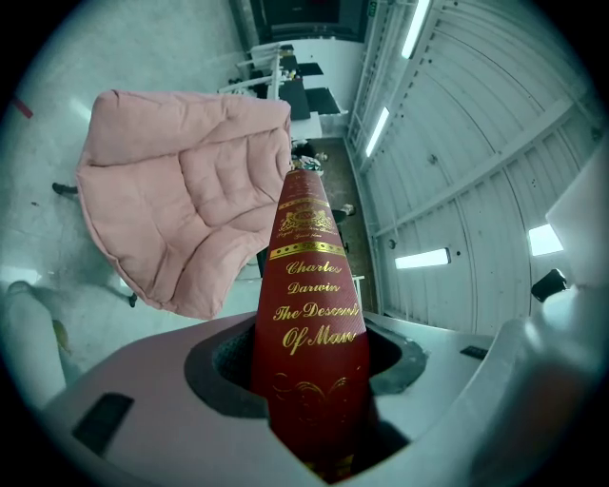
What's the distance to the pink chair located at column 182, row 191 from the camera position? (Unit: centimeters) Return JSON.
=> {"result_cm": 43.1}
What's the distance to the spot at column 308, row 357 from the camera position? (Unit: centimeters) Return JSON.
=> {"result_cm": 6.1}
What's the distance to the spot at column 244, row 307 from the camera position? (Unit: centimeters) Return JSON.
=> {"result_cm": 167.1}
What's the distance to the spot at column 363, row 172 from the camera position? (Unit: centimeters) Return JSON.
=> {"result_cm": 396.7}
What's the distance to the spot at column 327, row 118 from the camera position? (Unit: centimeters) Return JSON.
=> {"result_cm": 350.7}
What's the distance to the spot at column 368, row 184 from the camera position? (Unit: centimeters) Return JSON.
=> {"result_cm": 391.6}
